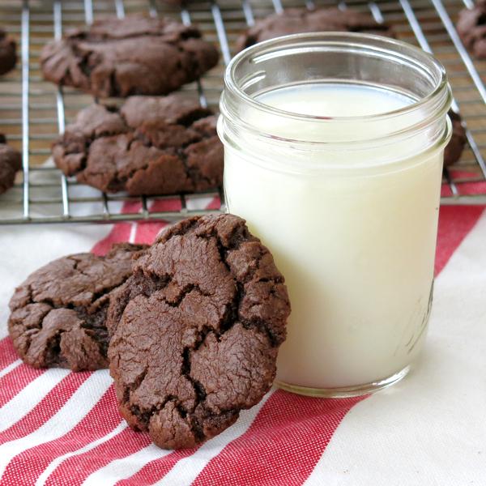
A ruler laid along the glass jar rim at (338, 41) would read about 6.6 cm.
In reality, the chocolate cookie at (196, 331) is 6.9 cm wide.
Taking depth into account, the jar of milk at (342, 195) and the glass jar rim at (338, 41) are 6.4 cm apart.
The longest visible dimension of the jar of milk at (342, 195) is 10.6 cm.
The jar of milk at (342, 195) is roughly 6.2 cm across.
